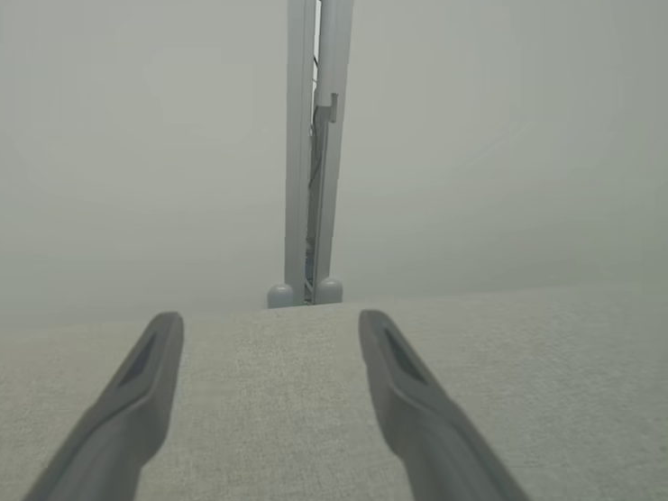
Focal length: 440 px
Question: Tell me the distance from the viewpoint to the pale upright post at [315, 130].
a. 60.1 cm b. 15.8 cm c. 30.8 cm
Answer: a.

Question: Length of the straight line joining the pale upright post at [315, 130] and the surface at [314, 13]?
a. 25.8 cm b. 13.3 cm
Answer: b.

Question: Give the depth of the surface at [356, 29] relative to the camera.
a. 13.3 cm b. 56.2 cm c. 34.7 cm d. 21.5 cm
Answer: b.

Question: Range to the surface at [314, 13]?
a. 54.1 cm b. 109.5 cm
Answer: a.

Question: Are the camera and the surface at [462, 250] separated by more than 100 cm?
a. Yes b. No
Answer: b.

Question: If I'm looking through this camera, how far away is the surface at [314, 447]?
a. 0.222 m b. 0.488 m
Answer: a.

